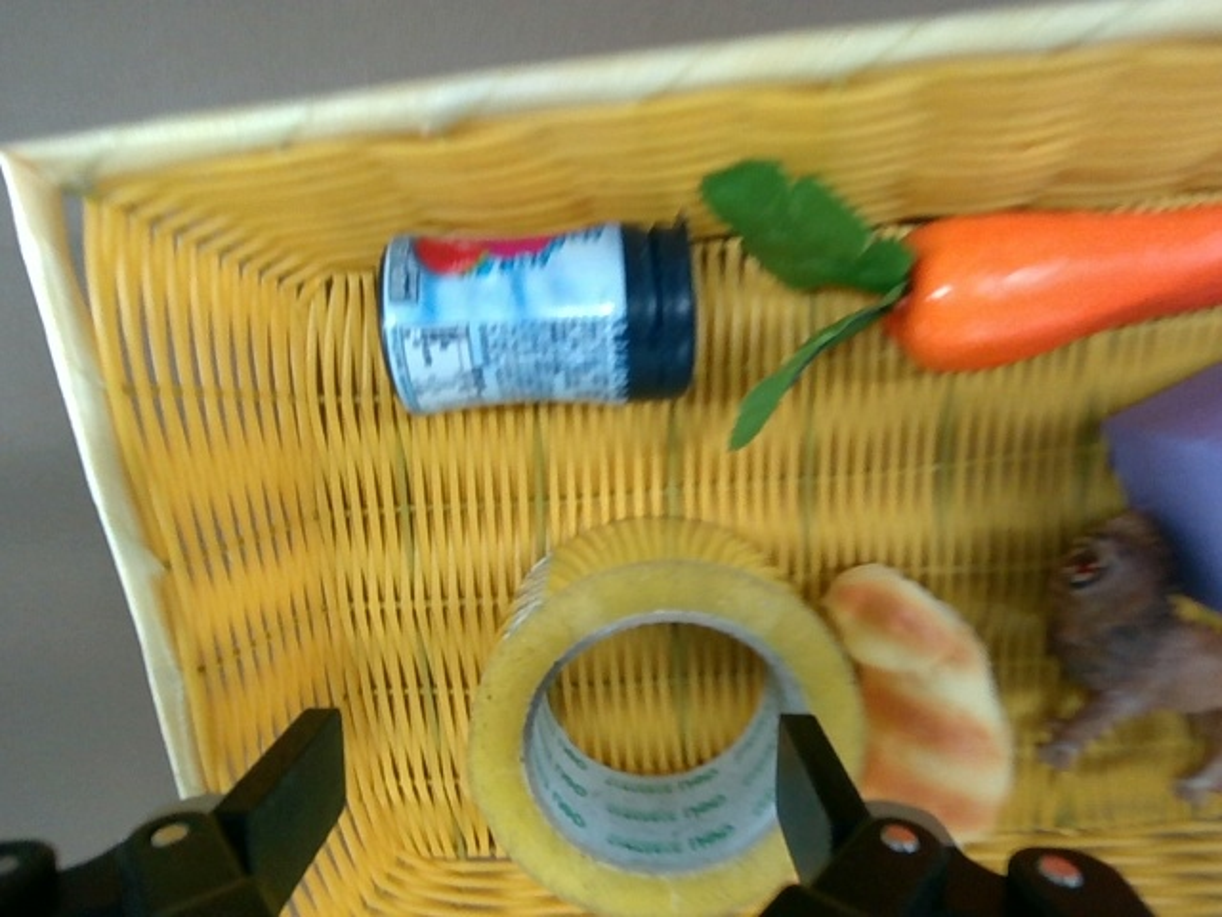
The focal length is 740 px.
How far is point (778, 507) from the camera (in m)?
0.244
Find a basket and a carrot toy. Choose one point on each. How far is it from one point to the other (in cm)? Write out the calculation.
Basket: pixel (325, 545), depth ~ 24.4 cm
Carrot toy: pixel (982, 291), depth ~ 19.2 cm
Difference in the image plane ~ 20.5 cm
Depth difference = 24.4 - 19.2 = 5.2 cm
Straight-line distance = sqrt(difference in the image plane**2 + depth difference**2) = sqrt(20.5**2 + 5.2**2) = 21.1 cm
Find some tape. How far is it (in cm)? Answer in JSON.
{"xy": [690, 841], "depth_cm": 22.6}
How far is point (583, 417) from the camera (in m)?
0.238
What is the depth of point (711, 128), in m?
0.171
